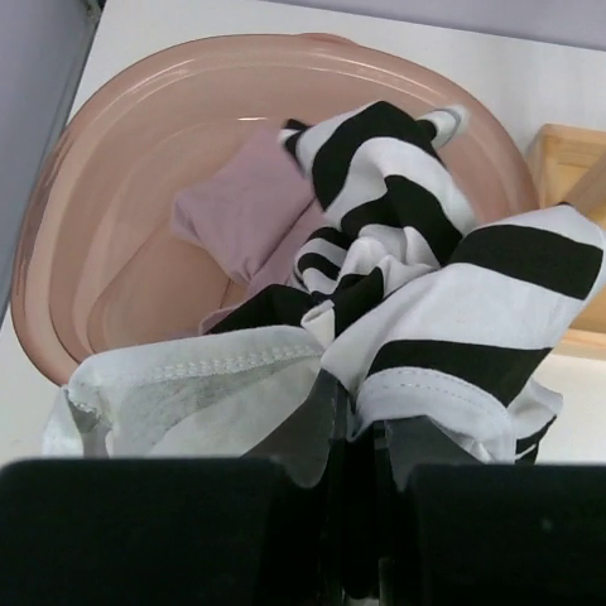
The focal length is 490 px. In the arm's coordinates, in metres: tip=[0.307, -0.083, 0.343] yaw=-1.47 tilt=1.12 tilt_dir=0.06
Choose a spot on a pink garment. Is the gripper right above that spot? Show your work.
Pink garment: at (254, 213)
Spot straight below the gripper: (344, 415)
Offset right in the image ≈ -0.095 m
Offset up in the image ≈ 0.195 m
Image right, in the arm's axes = (cos(yaw), sin(yaw)) = (cos(-1.47), sin(-1.47)) = (0.101, -0.995)
Image up, in the arm's axes = (-sin(yaw), cos(yaw)) = (0.995, 0.101)
Move = offset right * image right + offset up * image up = -0.095 * (0.101, -0.995) + 0.195 * (0.995, 0.101) = (0.184, 0.114) m
Goal = tip + move = (0.307, -0.083) + (0.184, 0.114) = (0.491, 0.031) m
Distance to move = sqrt(0.184^2 + 0.114^2) = 0.216 m
Lined up (within 0.02 m)? 0.216 >= 0.02, so no
